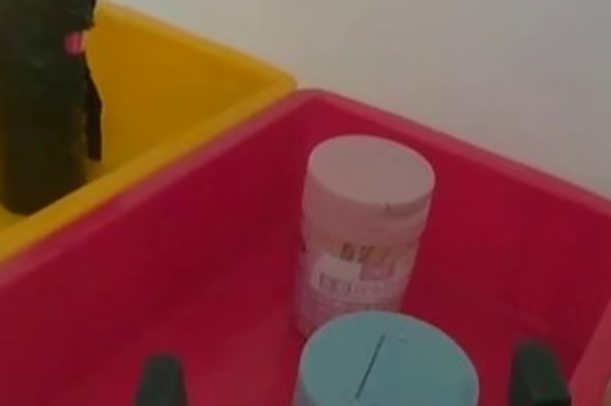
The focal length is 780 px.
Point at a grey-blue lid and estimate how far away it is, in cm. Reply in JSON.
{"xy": [385, 403], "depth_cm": 20.2}
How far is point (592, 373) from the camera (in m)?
0.241
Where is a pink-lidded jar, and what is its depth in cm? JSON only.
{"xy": [367, 184], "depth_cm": 29.1}
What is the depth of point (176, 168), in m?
0.305
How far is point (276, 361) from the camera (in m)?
0.320
